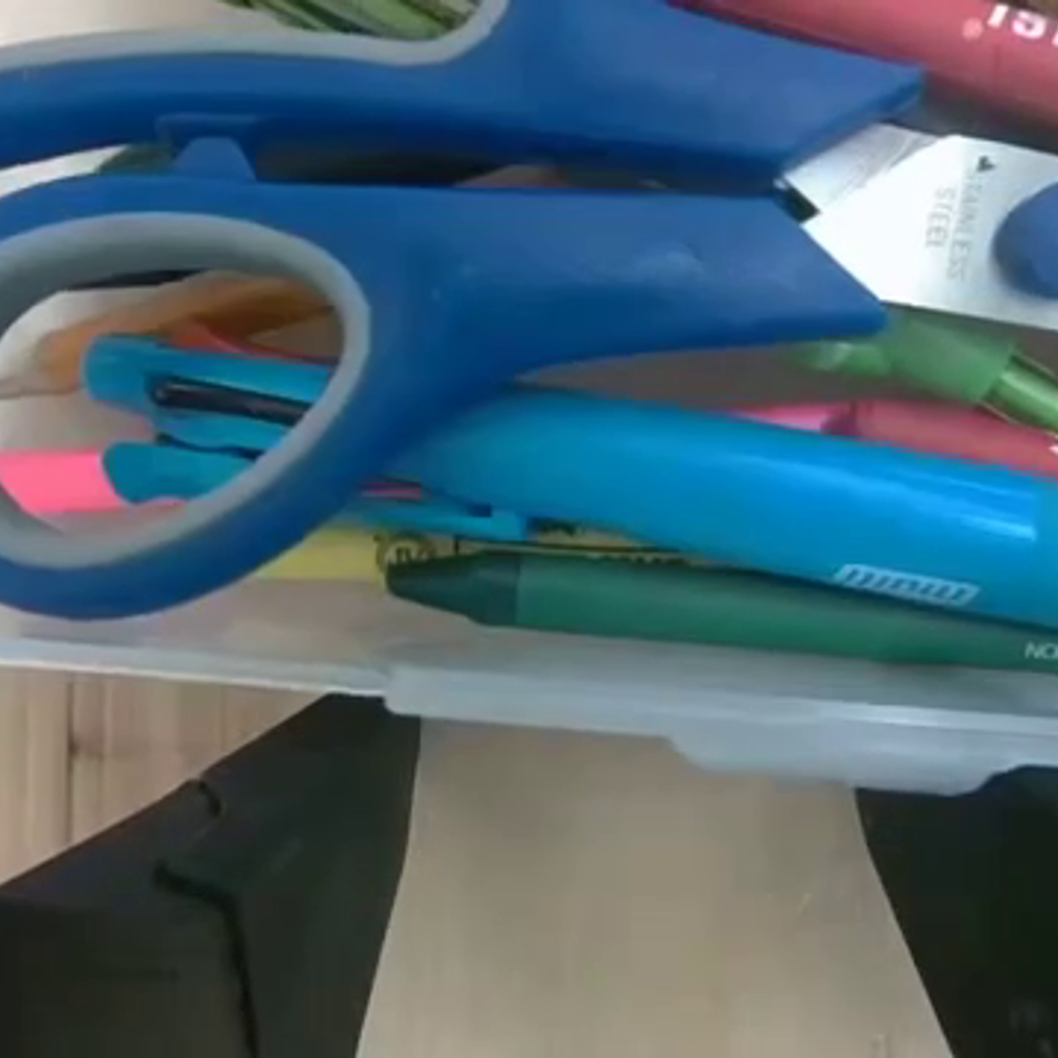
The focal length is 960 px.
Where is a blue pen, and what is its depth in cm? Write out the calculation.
Position in the image: (862, 515)
Opposite edges: (929, 604), (956, 462)
Span in pixels = sqrt((956 - 929)**2 + (604 - 462)**2) = 145 px
Physical span ~ 1.1 cm
Depth = focal length * physical span / span in pixels = 960 * 1.1 / 145 = 7.3 cm
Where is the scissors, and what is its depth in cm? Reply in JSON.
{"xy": [853, 216], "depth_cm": 7.1}
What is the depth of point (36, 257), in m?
0.065
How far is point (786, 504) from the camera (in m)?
0.071
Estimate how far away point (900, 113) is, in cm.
7.4
